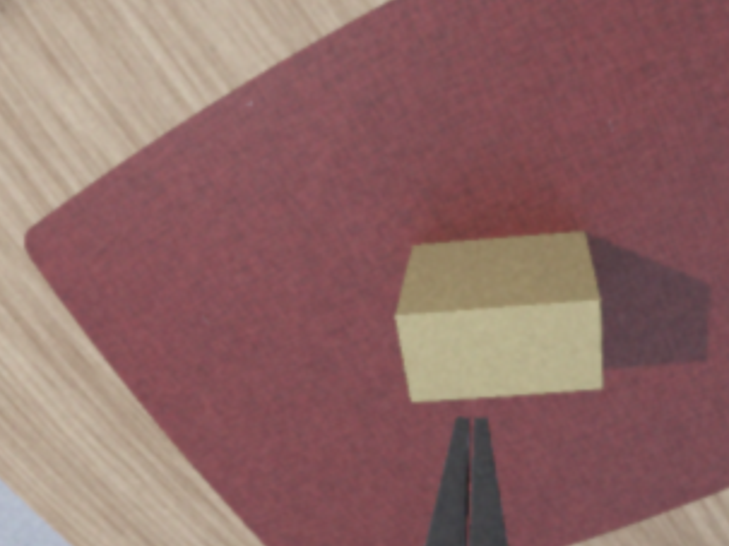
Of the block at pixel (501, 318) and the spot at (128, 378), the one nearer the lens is the block at pixel (501, 318).
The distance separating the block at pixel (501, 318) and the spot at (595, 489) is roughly 15.5cm.
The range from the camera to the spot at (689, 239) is 29.1cm.
